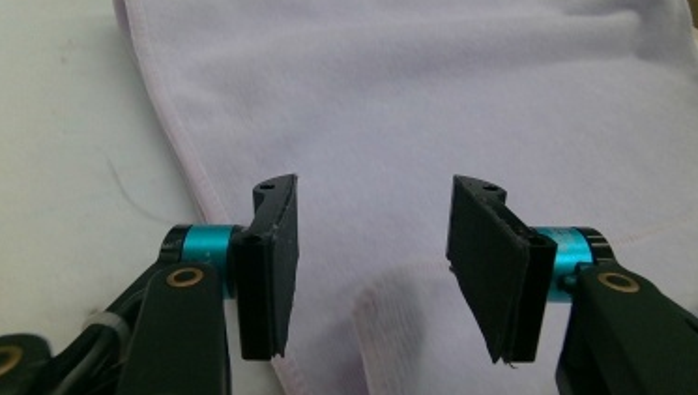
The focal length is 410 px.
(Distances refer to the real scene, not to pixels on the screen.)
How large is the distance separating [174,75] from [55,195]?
6.3cm

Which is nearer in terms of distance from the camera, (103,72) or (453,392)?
(453,392)

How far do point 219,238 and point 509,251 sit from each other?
2.16 inches

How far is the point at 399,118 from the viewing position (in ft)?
0.62

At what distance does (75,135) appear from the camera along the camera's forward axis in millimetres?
142

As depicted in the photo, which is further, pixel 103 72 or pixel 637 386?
pixel 103 72

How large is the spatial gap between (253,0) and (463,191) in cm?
14.7

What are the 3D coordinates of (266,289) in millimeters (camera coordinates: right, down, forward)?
(-15, 17, 74)

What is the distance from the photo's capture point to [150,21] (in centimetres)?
16.3

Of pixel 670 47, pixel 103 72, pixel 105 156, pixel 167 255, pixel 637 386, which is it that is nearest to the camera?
pixel 637 386

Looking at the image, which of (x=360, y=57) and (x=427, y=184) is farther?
(x=360, y=57)

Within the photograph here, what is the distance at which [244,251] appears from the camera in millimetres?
72

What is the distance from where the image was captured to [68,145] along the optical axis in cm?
13.9

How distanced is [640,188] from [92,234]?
25.0 cm

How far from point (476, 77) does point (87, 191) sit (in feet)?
0.63

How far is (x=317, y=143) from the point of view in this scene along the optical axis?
16.8 cm

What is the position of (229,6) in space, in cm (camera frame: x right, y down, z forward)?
(-5.5, -8.7, 18.1)

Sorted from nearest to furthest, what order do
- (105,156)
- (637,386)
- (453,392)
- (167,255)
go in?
(637,386), (167,255), (453,392), (105,156)

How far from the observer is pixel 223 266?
75mm

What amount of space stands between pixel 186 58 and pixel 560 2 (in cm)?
26.1

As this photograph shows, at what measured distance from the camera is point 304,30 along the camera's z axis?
0.637 ft

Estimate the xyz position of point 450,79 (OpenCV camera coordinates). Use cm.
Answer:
(5.3, -6.3, 21.6)

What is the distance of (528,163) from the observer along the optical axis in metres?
0.20
